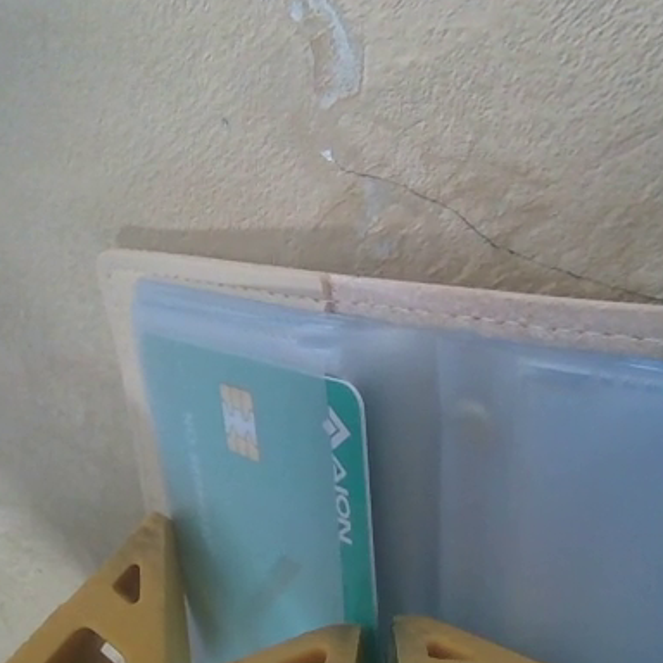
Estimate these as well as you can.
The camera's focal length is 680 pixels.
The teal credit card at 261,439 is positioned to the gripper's left.
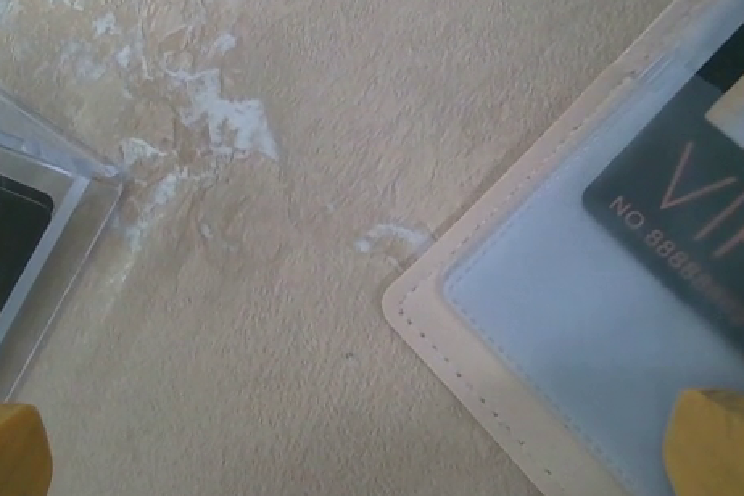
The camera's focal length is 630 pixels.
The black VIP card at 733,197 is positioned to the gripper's right.
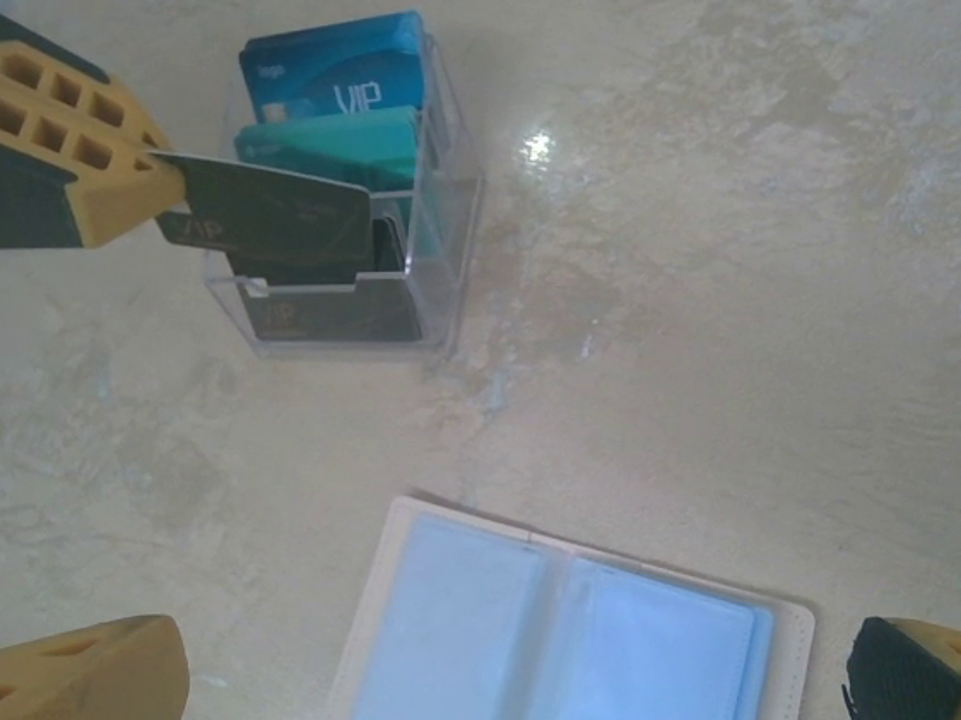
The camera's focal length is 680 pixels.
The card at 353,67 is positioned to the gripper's left.
